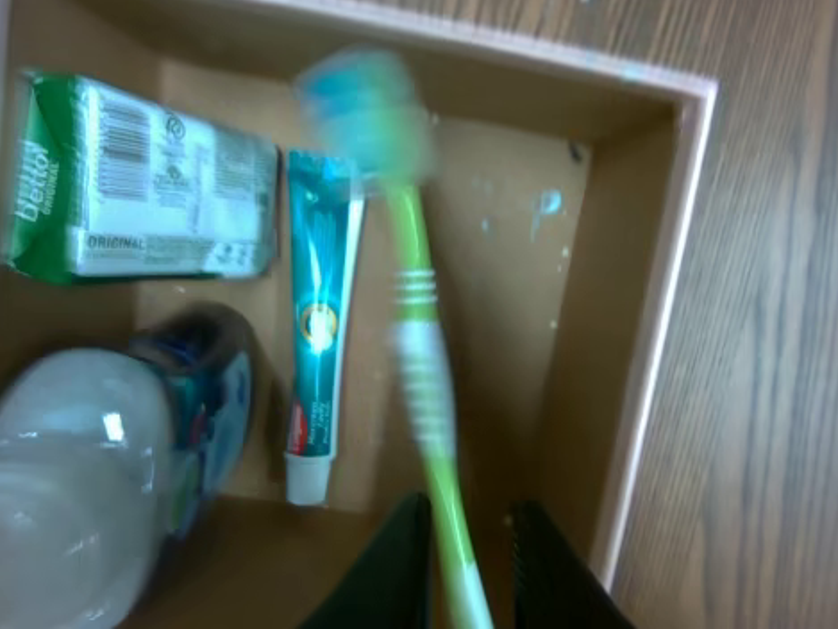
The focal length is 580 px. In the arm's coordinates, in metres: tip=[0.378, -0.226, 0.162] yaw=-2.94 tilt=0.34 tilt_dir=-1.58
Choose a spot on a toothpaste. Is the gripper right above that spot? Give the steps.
Toothpaste: pixel (326, 199)
Going straight down, the gripper lands at: (445, 336)
Error right in the image ≈ -0.049 m
Error up in the image ≈ 0.059 m
Image right, in the arm's axes = (cos(yaw), sin(yaw)) = (cos(-2.94), sin(-2.94)) = (-0.980, -0.200)
Image up, in the arm's axes = (-sin(yaw), cos(yaw)) = (0.200, -0.980)
Move = error right · image right + error up · image up = -0.049 · (-0.980, -0.200) + 0.059 · (0.200, -0.980) = (0.060, -0.048) m
Target = tip + move = (0.378, -0.226) + (0.060, -0.048) = (0.438, -0.274) m
Distance to move = √(0.060² + (-0.048)²) = 0.077 m
Lined up (within 0.02 m)? 0.077 ≥ 0.02, so no
